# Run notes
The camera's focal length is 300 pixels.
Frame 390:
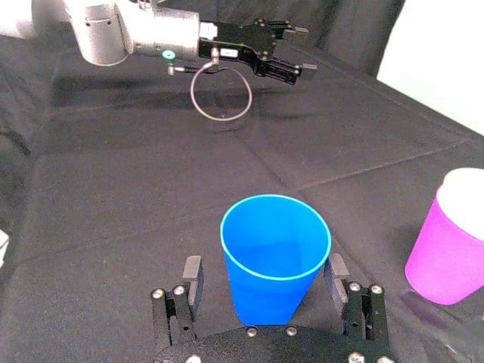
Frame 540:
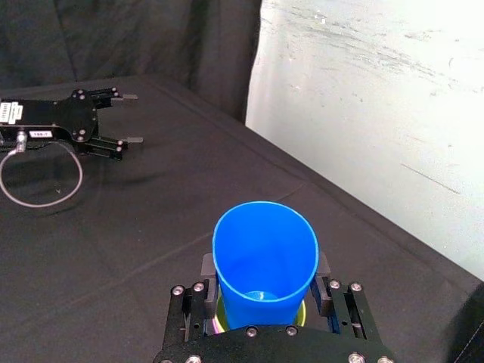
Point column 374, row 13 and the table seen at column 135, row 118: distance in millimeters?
530 millimetres

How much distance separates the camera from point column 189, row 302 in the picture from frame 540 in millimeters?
154 millimetres

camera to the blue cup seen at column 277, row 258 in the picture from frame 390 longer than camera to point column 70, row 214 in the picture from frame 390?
No

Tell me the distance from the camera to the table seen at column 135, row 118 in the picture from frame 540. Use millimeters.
600 millimetres

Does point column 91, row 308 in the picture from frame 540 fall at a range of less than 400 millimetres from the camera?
Yes

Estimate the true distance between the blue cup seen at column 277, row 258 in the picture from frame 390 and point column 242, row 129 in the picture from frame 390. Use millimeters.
241 millimetres

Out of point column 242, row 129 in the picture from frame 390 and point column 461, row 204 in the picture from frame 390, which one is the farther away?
Point column 242, row 129 in the picture from frame 390

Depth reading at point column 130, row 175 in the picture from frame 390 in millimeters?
330 millimetres

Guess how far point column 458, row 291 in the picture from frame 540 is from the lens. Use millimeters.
338 millimetres

